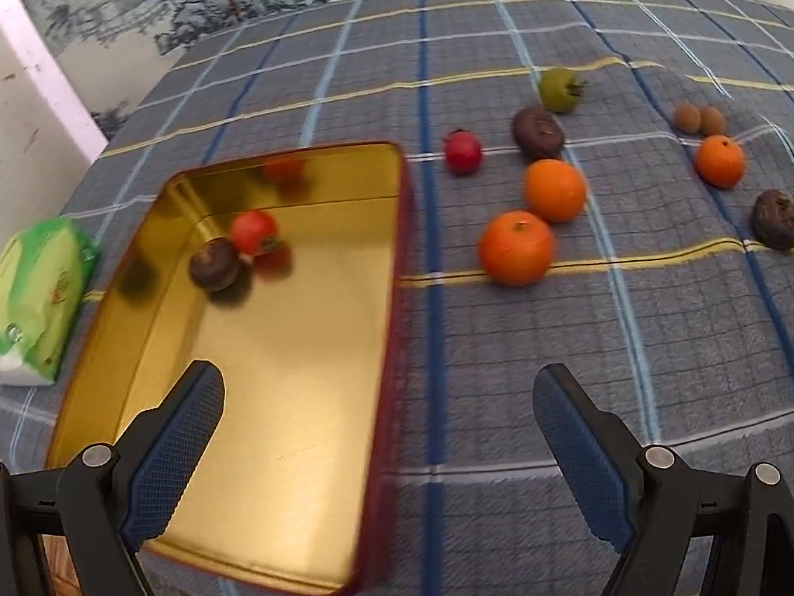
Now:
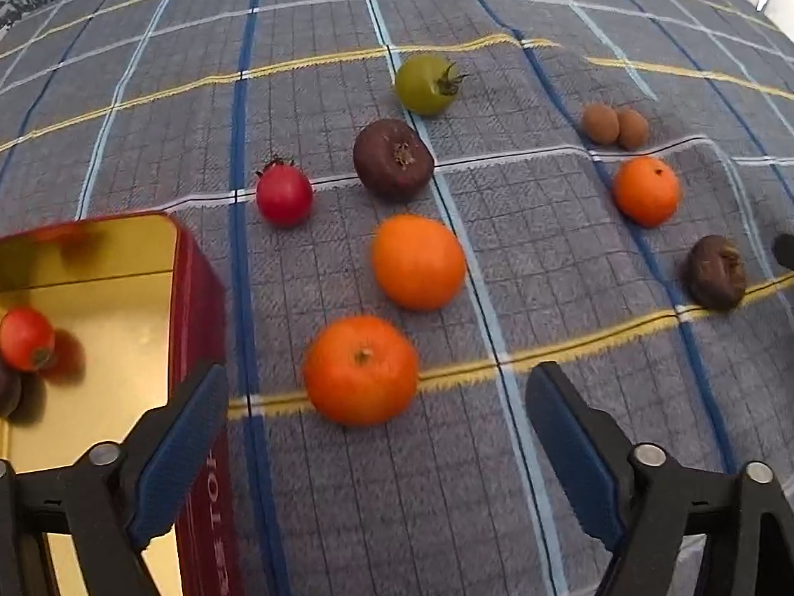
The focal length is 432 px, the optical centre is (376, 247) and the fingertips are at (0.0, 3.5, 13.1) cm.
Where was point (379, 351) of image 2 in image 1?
[531, 224]
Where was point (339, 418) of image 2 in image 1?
[499, 273]
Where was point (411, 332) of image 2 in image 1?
[550, 231]
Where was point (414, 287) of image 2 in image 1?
[554, 201]
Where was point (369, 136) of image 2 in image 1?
[520, 116]
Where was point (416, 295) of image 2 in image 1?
[555, 207]
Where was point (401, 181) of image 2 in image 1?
[543, 146]
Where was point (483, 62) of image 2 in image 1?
[600, 77]
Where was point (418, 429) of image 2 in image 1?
[552, 297]
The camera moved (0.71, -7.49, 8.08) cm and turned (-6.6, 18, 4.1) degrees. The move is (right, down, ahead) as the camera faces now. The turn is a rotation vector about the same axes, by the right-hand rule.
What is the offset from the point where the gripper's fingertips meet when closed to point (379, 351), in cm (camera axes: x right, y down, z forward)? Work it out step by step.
In image 1: (531, 224)
Lens distortion: small
With the camera's turn undone = (531, 224) rotated by (6.6, -18, -4.1) degrees = (386, 170)
Disparity in y = 170 − 351 = -181 px
Pixels from centre = 170 − 247 = -77 px
Depth = (focal length × move down − pixels from centre × move ahead) ÷ disparity = (432 × (-7.49) − (-77) × 8.08) ÷ (-181) = (-3235.68 − (-622.16)) ÷ (-181) = -2613.52 ÷ (-181) = 14.4 cm
Right of the camera = (x − centre x) × depth ÷ focal length = (379 − 376) × 14.4 ÷ 432 = 0.1 cm
Down from the camera = (y − centre y) × depth ÷ focal length = (351 − 247) × 14.4 ÷ 432 = 3.5 cm
From the fingertips = (right, down, depth) − fingertips = (0.1, 3.5, 14.4) − (0.0, 3.5, 13.1) = (0.1, 0.0, 1.3) cm
Between the fingers? maybe
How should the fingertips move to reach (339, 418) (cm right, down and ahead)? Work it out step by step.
In image 1: (499, 273)
Lens distortion: small
With the camera's turn undone = (499, 273) rotated by (6.6, -18, -4.1) degrees = (360, 219)
Disparity in y = 219 − 418 = -199 px
Pixels from centre = 219 − 247 = -28 px
Depth = (focal length × move down − pixels from centre × move ahead) ÷ disparity = (432 × (-7.49) − (-28) × 8.08) ÷ (-199) = (-3235.68 − (-226.24)) ÷ (-199) = -3009.44 ÷ (-199) = 15.1 cm
Right of the camera ≈ -1.4 cm
Down from the camera ≈ 6.3 cm
From the fingertips = (right, down, depth) − fingertips = (-1.4, 6.3, 15.1) − (0.0, 3.5, 13.1) = (-1.4, 2.8, 2.0) cm
Between the fingers? no
